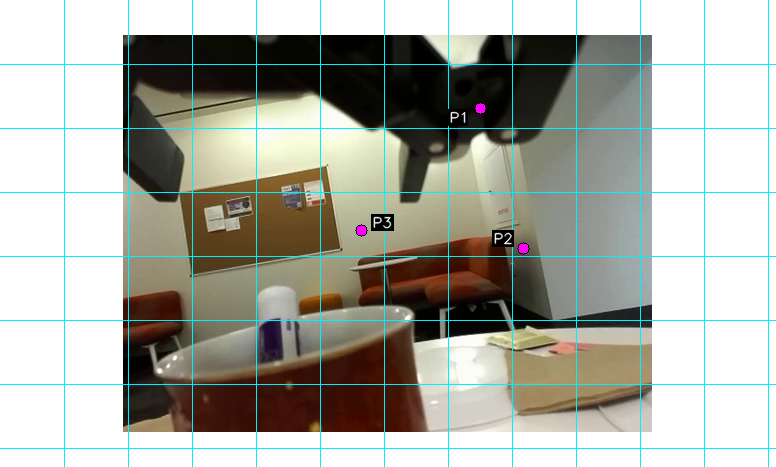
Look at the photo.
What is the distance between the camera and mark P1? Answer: 0.4ft
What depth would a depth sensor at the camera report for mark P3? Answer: 15.4ft
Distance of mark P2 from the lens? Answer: 11.9ft
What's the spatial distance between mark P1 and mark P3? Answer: 15.0ft
